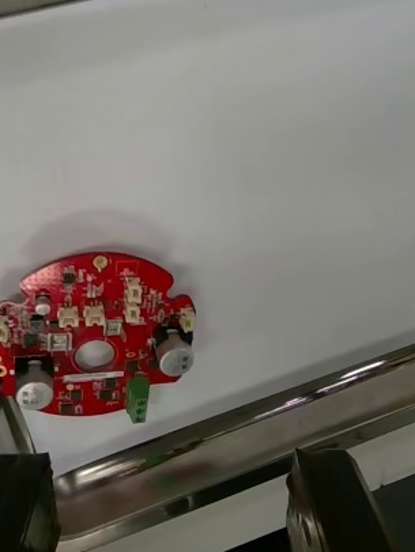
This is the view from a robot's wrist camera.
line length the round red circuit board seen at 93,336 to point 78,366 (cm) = 1.8
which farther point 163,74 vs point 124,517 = point 124,517
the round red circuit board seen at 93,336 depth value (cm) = 24.0
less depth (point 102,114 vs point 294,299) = point 102,114
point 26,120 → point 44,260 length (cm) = 6.1
